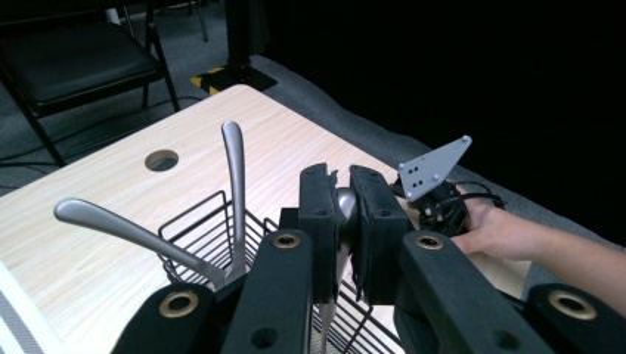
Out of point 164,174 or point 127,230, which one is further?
point 164,174

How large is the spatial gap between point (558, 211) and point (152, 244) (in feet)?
4.389

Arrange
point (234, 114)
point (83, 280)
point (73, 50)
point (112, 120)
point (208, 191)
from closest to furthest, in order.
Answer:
point (83, 280)
point (208, 191)
point (234, 114)
point (73, 50)
point (112, 120)

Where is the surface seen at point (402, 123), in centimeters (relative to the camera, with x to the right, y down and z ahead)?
(38.9, -22.8, 136.6)

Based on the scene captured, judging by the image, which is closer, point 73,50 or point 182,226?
point 182,226

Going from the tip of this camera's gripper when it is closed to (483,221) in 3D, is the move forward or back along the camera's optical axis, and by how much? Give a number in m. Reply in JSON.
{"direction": "forward", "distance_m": 0.259}

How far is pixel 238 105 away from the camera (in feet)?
1.988

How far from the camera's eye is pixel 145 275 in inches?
14.44

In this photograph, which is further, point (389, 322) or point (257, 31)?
point (257, 31)

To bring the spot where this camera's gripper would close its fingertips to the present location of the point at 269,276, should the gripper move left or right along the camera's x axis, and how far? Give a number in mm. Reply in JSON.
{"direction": "left", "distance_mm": 19}

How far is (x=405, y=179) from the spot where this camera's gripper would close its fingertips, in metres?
0.253

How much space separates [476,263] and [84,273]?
0.482 metres

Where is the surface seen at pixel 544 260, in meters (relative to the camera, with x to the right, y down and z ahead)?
(0.261, 0.094, 0.356)

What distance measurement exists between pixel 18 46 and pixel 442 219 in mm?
1331

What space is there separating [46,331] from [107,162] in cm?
23.9

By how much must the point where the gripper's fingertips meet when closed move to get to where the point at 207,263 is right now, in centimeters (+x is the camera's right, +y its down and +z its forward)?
(-9.7, 6.6, 15.3)

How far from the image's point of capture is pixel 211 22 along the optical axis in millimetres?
2231

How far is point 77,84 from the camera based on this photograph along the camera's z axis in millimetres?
929

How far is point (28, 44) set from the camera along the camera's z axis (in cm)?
101.3

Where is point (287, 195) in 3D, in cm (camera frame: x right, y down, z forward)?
(-3.6, 2.8, 47.0)

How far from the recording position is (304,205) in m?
0.083

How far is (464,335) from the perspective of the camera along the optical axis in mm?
47

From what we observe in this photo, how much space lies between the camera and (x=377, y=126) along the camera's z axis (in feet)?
4.921

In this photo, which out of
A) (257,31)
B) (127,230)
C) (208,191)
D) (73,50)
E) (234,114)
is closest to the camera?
(127,230)

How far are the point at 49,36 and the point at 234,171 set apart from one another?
4.009 feet

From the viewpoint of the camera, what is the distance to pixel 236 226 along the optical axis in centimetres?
27.8

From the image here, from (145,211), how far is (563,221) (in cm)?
137.1
